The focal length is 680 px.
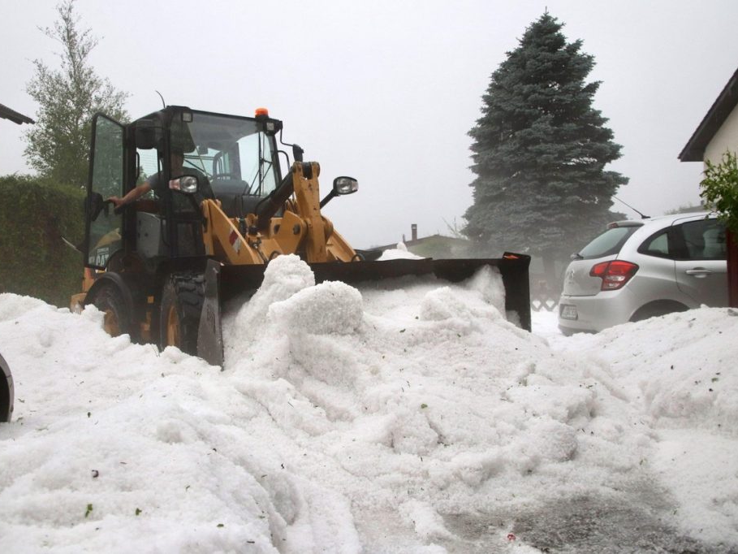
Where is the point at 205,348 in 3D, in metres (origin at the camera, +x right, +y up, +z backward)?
(-1.37, -0.60, -5.69)

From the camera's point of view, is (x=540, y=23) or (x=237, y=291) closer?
(x=237, y=291)

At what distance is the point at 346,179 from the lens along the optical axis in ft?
23.1

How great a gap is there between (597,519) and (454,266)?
359cm

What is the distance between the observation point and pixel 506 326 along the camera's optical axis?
559cm

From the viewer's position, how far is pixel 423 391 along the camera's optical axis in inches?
168

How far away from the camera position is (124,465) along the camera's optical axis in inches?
99.0

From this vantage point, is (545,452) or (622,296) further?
(622,296)

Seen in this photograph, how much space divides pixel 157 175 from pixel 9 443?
520cm

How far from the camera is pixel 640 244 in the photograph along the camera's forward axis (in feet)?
24.7

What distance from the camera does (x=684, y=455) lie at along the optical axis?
398 centimetres

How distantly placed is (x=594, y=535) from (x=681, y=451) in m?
1.26

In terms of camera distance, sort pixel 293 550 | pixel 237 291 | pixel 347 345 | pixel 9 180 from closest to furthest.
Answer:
1. pixel 293 550
2. pixel 347 345
3. pixel 237 291
4. pixel 9 180

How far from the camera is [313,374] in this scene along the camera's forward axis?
4695mm

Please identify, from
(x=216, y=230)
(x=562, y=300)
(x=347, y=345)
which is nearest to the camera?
(x=347, y=345)

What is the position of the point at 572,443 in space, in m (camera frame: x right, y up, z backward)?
(1.18, -0.97, -3.99)

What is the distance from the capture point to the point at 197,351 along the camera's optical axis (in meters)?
5.91

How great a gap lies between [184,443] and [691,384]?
11.8ft

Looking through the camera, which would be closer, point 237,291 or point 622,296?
point 237,291

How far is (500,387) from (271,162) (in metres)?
4.52

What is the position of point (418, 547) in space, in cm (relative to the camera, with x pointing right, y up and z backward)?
(21, -116, -293)

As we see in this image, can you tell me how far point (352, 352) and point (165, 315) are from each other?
8.61ft

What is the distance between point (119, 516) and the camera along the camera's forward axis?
7.39ft
